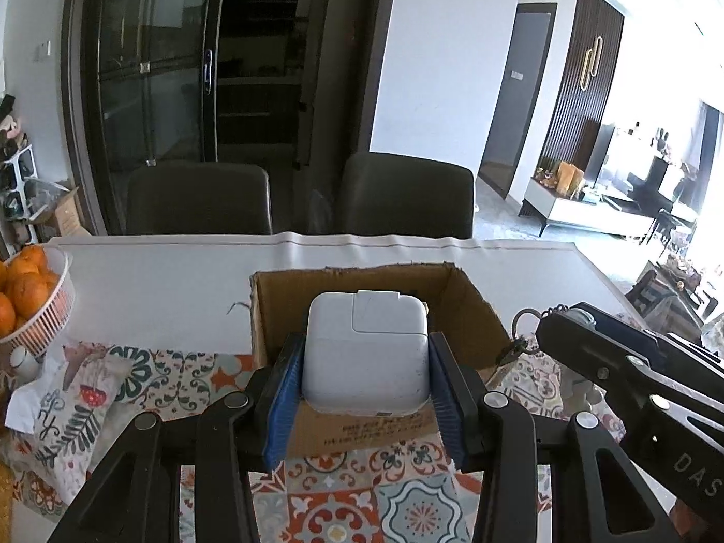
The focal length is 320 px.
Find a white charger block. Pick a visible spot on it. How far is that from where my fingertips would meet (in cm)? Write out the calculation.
Where the fingertips would meet: at (364, 343), depth ≈ 13.1 cm
White charger block: at (367, 343), depth ≈ 10.6 cm
Ahead = object depth - fingertip depth = 10.6 - 13.1 = -2.5 cm
Right of the fingertips ≈ 0.1 cm
Down from the fingertips ≈ -0.6 cm
Total distance = √(ahead² + right² + down²) = √((-2.5)² + 0.1² + (-0.6)²) = 2.6 cm
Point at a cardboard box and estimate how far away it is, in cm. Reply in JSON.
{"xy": [467, 320], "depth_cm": 35.3}
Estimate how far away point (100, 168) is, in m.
1.23
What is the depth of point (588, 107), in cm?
212.1
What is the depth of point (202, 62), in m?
1.08
